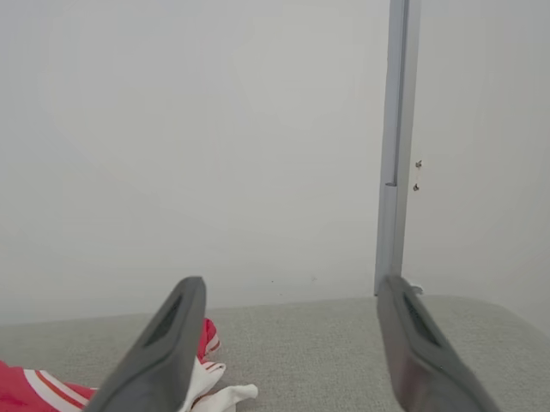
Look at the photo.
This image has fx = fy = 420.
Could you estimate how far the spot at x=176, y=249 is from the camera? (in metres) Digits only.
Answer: 0.629
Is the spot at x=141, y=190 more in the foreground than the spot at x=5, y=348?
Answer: no
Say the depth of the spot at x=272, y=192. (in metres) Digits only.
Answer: 0.624
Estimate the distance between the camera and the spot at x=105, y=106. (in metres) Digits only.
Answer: 0.561
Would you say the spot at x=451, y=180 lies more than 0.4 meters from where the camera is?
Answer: yes
